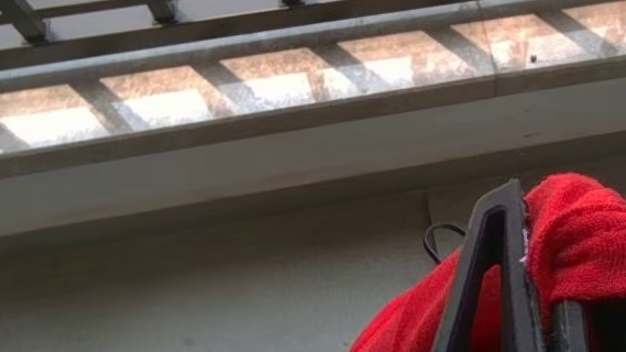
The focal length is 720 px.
Operator: Tell me which of the point at <174, 350> and the point at <365, 12> sits nearer to the lens.
Robot: the point at <365, 12>
Operator: how far away is the point at <580, 135> from the camera in this shot
(Unit: cm)
Robot: 91.5 centimetres
Operator: How far away does the point at <522, 12> sit from the point where this was shot, in cm?
Robot: 77.7 centimetres
Operator: What's the camera's distance to the point at <285, 118>, in cm?
Robot: 78.8 centimetres
Operator: What's the camera's distance to the point at <541, 23>, in cm?
Robot: 76.9 centimetres
Operator: Taking depth into account, what's the distance between the point at <174, 350> and the point at <580, 135>, in cm?
Robot: 60.5 centimetres
